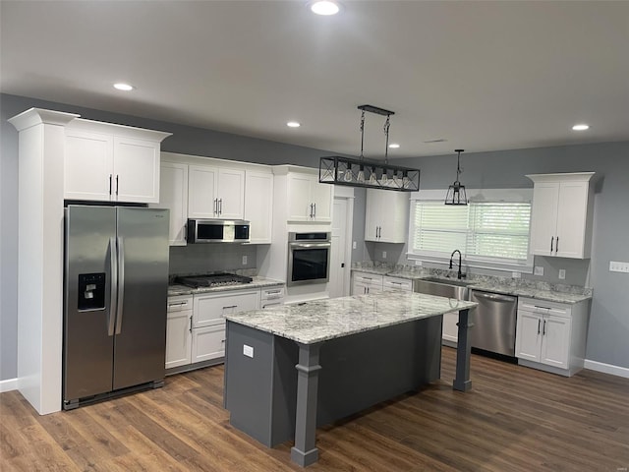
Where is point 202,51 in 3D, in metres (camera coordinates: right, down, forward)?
(-0.67, -1.10, 2.70)

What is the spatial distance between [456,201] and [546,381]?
8.85 ft

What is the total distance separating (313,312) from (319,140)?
281 centimetres

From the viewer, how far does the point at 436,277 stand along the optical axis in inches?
266

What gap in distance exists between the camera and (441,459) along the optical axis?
326cm

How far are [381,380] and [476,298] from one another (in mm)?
2256

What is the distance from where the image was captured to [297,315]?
368 cm

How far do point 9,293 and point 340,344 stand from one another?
3.03 meters

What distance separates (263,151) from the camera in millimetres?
5988

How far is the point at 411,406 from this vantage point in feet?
13.8

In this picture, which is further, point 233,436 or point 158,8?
point 233,436

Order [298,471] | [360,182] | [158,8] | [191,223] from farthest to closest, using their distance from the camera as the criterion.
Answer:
[191,223] → [360,182] → [298,471] → [158,8]

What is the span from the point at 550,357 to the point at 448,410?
1.88m

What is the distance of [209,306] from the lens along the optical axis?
493cm

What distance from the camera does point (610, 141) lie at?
5.20m

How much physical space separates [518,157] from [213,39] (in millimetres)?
4839

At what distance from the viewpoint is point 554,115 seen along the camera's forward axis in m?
3.98

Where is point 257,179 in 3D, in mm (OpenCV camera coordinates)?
(-714, -702, 5598)

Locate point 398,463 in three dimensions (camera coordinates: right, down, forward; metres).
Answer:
(0.60, 1.61, 3.19)

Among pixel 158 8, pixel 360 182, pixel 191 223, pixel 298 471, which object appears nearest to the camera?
pixel 158 8

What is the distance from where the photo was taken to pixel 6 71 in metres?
3.24

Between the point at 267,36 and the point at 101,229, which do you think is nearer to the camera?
the point at 267,36

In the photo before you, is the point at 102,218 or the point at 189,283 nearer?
the point at 102,218
